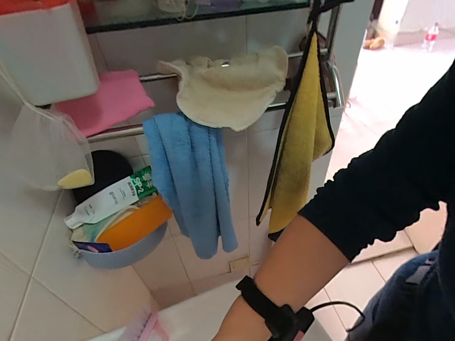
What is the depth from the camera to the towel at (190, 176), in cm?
47.9
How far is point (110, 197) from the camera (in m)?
0.499
